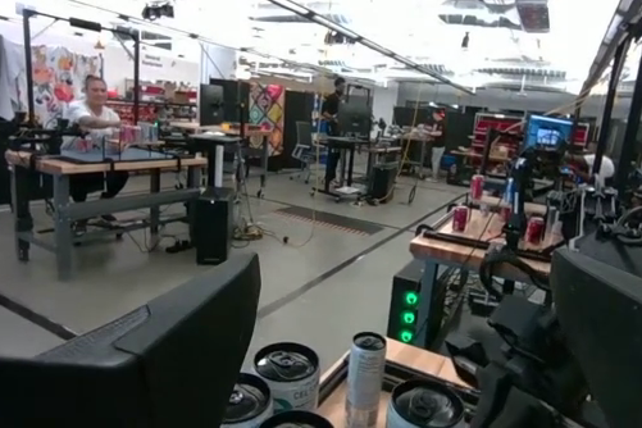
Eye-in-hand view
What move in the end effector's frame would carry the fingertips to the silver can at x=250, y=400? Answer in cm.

left by 9.2, down by 17.9 and forward by 13.1

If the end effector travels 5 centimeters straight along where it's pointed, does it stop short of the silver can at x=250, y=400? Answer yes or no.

yes

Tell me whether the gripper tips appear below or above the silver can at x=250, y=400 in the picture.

above

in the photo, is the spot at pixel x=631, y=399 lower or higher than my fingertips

lower

